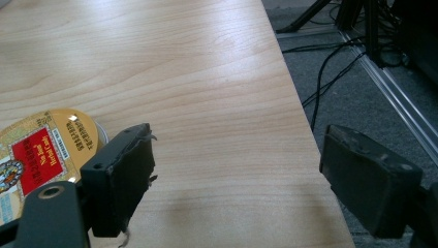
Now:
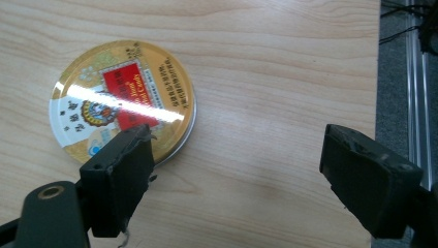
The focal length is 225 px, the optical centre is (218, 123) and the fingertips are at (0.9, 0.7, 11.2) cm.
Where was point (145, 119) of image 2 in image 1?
[49, 171]
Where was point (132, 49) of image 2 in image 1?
[43, 118]
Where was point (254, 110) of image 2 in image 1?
[179, 137]
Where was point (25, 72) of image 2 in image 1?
out of view
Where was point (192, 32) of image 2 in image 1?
[113, 96]
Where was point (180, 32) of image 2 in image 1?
[102, 99]
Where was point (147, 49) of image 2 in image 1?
[56, 113]
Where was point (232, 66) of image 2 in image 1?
[152, 109]
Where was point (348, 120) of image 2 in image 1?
[276, 114]
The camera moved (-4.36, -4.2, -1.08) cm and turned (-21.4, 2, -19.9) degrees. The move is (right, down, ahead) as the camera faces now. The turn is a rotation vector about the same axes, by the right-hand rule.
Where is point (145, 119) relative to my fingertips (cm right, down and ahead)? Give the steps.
Same point in image 1: (49, 171)
Lens distortion: small
Corrected for the turn = (49, 171) rotated by (21.4, -2, 19.9) degrees = (38, 21)
Parallax in x = 38 − 145 = -107 px
Pixels from centre = 38 − 218 = -180 px
Depth = (focal length × move right − pixels from centre × move ahead) / parallax = (225 × (-4.36) − (-180) × (-1.08)) / (-107) = (-981 − 194.4) / (-107) = -1175.4 / (-107) = 11.0 cm
Right of the camera = (x − centre x) × depth / focal length = (145 − 218) × 11.0 / 225 = -3.6 cm
Down from the camera = (y − centre y) × depth / focal length = (119 − 123) × 11.0 / 225 = -0.2 cm
Offset = (right, down, depth) − fingertips = (-3.6, -0.2, 11.0) − (0.9, 0.7, 11.2) = (-4.5, -0.9, -0.2) cm
Is that point where the fingertips would close? maybe
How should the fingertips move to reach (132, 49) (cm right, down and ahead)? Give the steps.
Same point in image 1: (43, 118)
Lens distortion: small
Corrected for the turn = (43, 118) rotated by (21.4, -2, 19.9) degrees = (34, -46)
Parallax in x = 34 − 132 = -98 px
Pixels from centre = 34 − 218 = -184 px
Depth = (focal length × move right − pixels from centre × move ahead) / parallax = (225 × (-4.36) − (-184) × (-1.08)) / (-98) = (-981 − 198.72) / (-98) = -1179.72 / (-98) = 12.0 cm
Right of the camera = (x − centre x) × depth / focal length = (132 − 218) × 12.0 / 225 = -4.6 cm
Down from the camera = (y − centre y) × depth / focal length = (49 − 123) × 12.0 / 225 = -3.9 cm
Offset = (right, down, depth) − fingertips = (-4.6, -3.9, 12.0) − (0.9, 0.7, 11.2) = (-5.5, -4.6, 0.8) cm
Is that point where the fingertips would close? no
